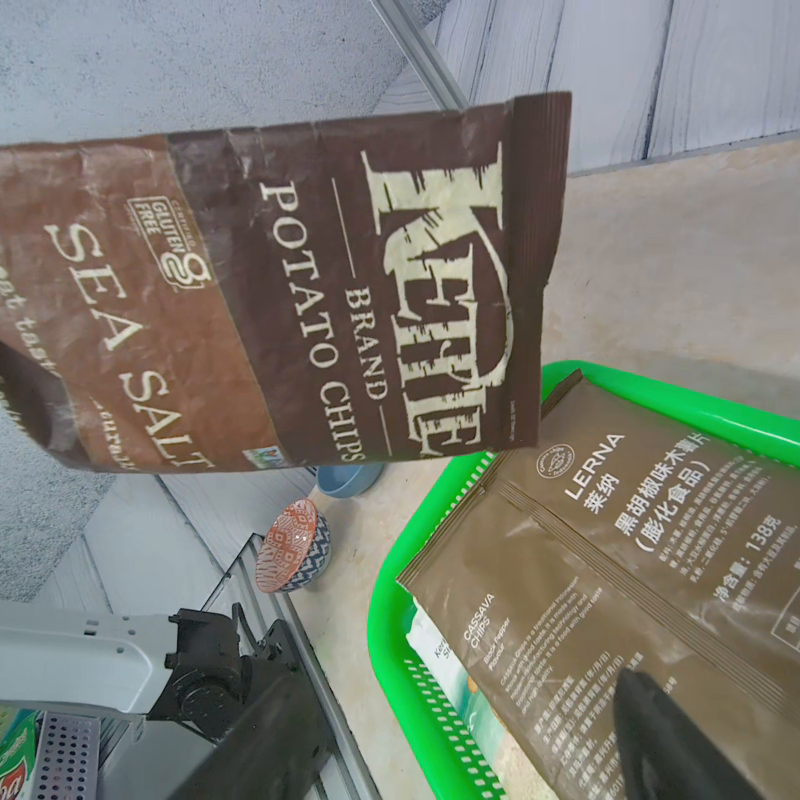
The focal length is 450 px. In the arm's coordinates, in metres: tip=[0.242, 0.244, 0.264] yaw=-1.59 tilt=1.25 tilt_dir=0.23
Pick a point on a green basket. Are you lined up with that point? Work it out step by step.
Green basket: pixel (457, 768)
Spot straight below the gripper: (737, 777)
Error right in the image ~ -0.129 m
Error up in the image ~ 0.004 m
Image right, in the arm's axes = (cos(yaw), sin(yaw)) = (cos(-1.59), sin(-1.59)) = (-0.019, -1.000)
Image up, in the arm's axes = (-sin(yaw), cos(yaw)) = (1.000, -0.019)
Move = error right * image right + error up * image up = -0.129 * (-0.019, -1.000) + 0.004 * (1.000, -0.019) = (0.006, 0.129) m
New position = tip + move = (0.242, 0.244) + (0.006, 0.129) = (0.248, 0.373) m
Length of the move = sqrt(0.006**2 + 0.129**2) = 0.129 m
Lined up (within 0.02 m)? 0.129 >= 0.02, so no
